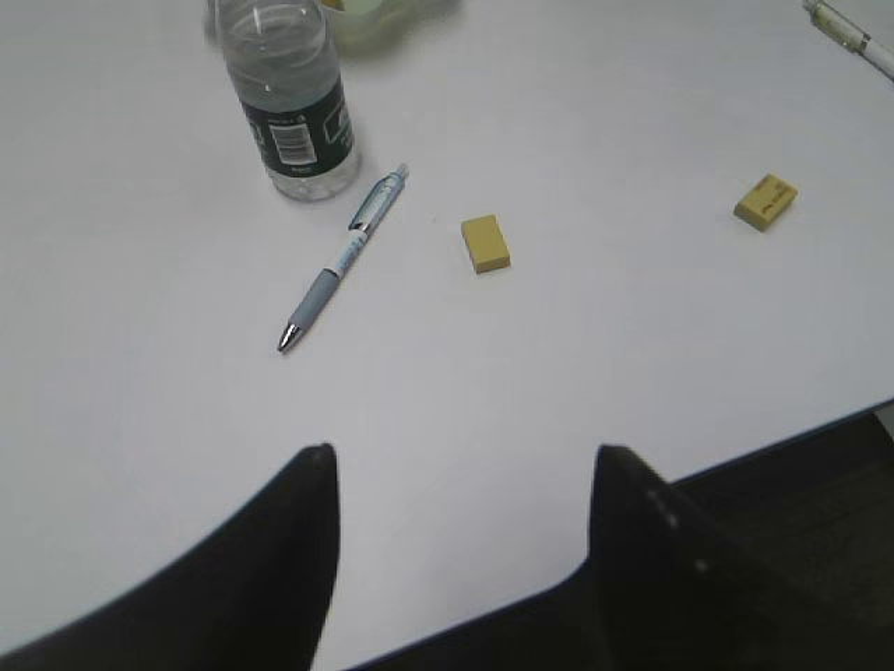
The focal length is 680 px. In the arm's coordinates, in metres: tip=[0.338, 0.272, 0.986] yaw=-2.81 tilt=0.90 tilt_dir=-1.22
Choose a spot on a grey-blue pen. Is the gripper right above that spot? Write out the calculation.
Grey-blue pen: at (389, 188)
Where the gripper would land: (462, 631)
Gap right in the picture ≈ -0.045 m
Gap up in the picture ≈ 0.256 m
Picture right, in the arm's axes = (cos(yaw), sin(yaw)) = (cos(-2.81), sin(-2.81)) = (-0.946, -0.326)
Picture up, in the arm's axes = (-sin(yaw), cos(yaw)) = (0.326, -0.946)
Move = gap right × picture right + gap up × picture up = -0.045 × (-0.946, -0.326) + 0.256 × (0.326, -0.946) = (0.126, -0.228) m
New position = tip + move = (0.338, 0.272) + (0.126, -0.228) = (0.464, 0.044) m
Distance to move = √(0.126² + (-0.228)²) = 0.260 m
Lined up (within 0.02 m)? 0.260 ≥ 0.02, so no
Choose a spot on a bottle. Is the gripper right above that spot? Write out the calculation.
Bottle: at (274, 42)
Where the gripper would land: (462, 631)
Gap right in the picture ≈ -0.094 m
Gap up in the picture ≈ 0.262 m
Picture right, in the arm's axes = (cos(yaw), sin(yaw)) = (cos(-2.81), sin(-2.81)) = (-0.946, -0.326)
Picture up, in the arm's axes = (-sin(yaw), cos(yaw)) = (0.326, -0.946)
Move = gap right × picture right + gap up × picture up = -0.094 × (-0.946, -0.326) + 0.262 × (0.326, -0.946) = (0.174, -0.217) m
New position = tip + move = (0.338, 0.272) + (0.174, -0.217) = (0.512, 0.055) m
Distance to move = √(0.174² + (-0.217)²) = 0.278 m
Lined up (within 0.02 m)? 0.278 ≥ 0.02, so no
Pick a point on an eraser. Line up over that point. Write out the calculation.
Eraser: at (771, 196)
Where the gripper would land: (462, 631)
Gap right in the picture ≈ 0.186 m
Gap up in the picture ≈ 0.235 m
Picture right, in the arm's axes = (cos(yaw), sin(yaw)) = (cos(-2.81), sin(-2.81)) = (-0.946, -0.326)
Picture up, in the arm's axes = (-sin(yaw), cos(yaw)) = (0.326, -0.946)
Move = gap right × picture right + gap up × picture up = 0.186 × (-0.946, -0.326) + 0.235 × (0.326, -0.946) = (-0.099, -0.283) m
New position = tip + move = (0.338, 0.272) + (-0.099, -0.283) = (0.239, -0.011) m
Distance to move = √((-0.099)² + (-0.283)²) = 0.300 m
Lined up before the move (within 0.02 m)? 0.300 ≥ 0.02, so no
